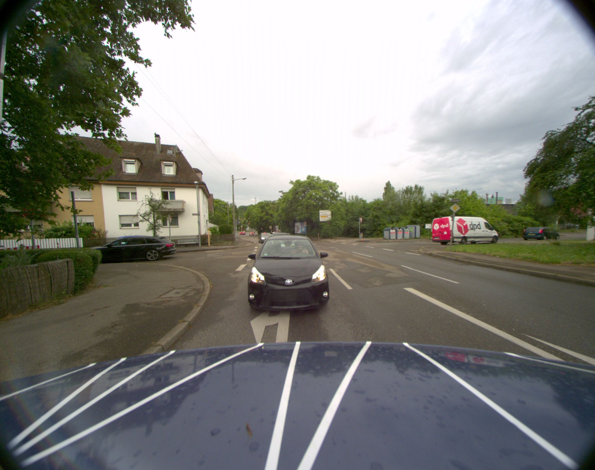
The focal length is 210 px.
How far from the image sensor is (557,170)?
11081 millimetres

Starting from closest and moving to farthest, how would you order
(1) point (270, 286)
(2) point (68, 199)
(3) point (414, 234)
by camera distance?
(1) point (270, 286) < (2) point (68, 199) < (3) point (414, 234)

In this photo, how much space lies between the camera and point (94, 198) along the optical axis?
2051 centimetres

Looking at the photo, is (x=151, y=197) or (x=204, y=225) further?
(x=204, y=225)

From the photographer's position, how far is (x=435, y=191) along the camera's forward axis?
1553 inches

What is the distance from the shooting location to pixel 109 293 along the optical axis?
5723 mm

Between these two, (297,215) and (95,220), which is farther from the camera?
(297,215)

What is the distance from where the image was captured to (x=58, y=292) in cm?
450

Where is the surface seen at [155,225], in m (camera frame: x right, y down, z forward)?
(-13.75, -1.15, 20.03)

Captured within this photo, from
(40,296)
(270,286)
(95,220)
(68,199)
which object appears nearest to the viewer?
(270,286)

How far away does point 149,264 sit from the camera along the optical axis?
38.6ft

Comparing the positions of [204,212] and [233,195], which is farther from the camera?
[233,195]

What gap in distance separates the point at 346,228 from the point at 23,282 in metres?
43.9

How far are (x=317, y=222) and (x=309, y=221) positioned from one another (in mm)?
1530

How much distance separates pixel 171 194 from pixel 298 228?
95.5 feet

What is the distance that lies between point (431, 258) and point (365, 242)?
14.1m

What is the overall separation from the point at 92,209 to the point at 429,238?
38.3 meters

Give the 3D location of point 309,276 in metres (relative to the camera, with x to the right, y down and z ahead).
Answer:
(0.22, 0.76, 4.07)

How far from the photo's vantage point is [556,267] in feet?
25.5

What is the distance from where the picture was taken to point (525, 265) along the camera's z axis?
27.8 feet

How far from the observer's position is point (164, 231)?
22.7 meters

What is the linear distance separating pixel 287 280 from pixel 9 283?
4.92 meters

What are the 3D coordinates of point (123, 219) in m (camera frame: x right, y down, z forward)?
(-17.99, -1.85, 21.50)
